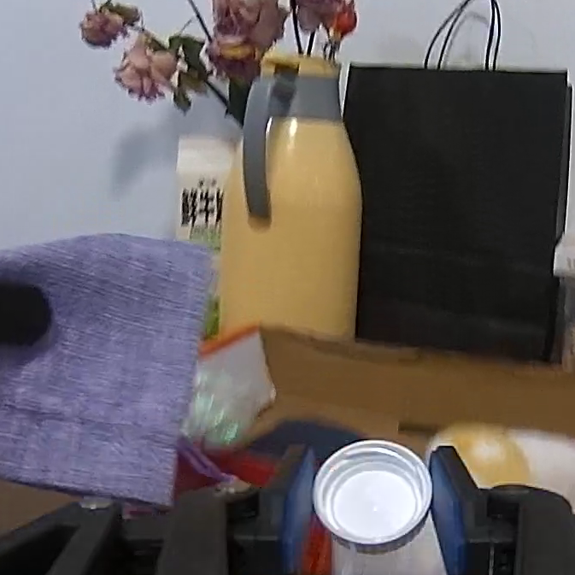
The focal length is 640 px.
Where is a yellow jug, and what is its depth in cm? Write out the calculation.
Pixel: (292, 197)
Endpoints: (225, 190), (361, 198)
Size in pixels = √((361 - 225)² + (198 - 190)²) = 136 px
Physical size ≈ 12.9 cm
Depth = focal length × physical size / size in pixels = 640 × 12.9 / 136 = 60.7 cm
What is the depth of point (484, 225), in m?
0.641
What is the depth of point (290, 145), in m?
0.562
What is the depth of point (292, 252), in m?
0.572
